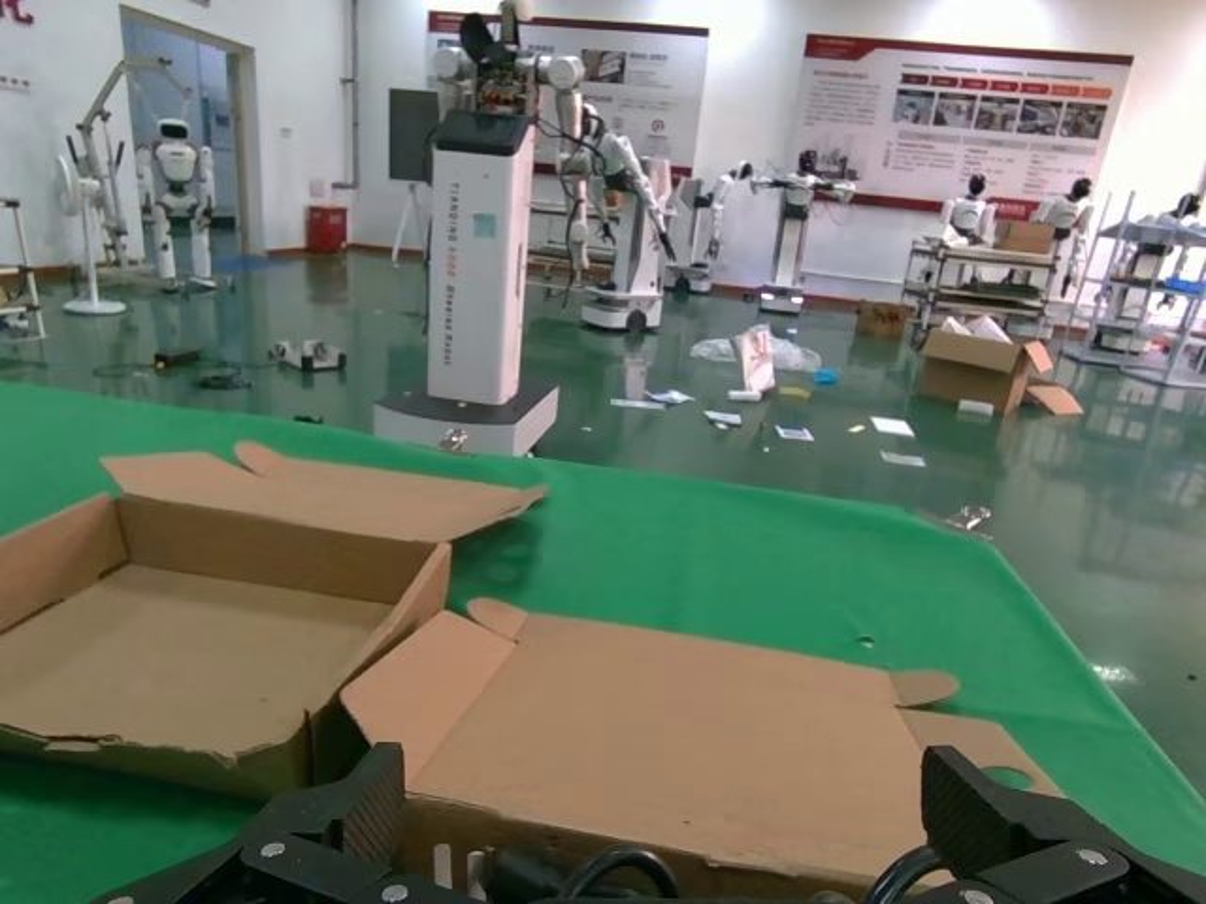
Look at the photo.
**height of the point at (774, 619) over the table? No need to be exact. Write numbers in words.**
Zero centimetres.

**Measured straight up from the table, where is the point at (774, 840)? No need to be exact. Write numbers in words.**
Four centimetres.

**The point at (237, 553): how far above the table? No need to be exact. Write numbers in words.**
Two centimetres.

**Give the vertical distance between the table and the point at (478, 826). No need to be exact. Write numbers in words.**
Five centimetres.

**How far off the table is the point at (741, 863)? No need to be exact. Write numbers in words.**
Five centimetres.

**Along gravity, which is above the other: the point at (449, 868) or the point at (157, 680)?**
The point at (449, 868).

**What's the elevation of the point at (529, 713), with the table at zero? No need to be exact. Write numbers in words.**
Three centimetres.

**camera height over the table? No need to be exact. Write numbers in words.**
Twenty-eight centimetres.

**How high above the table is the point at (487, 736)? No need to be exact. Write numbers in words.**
Four centimetres.

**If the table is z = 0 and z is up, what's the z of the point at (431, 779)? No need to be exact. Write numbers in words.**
Five centimetres.

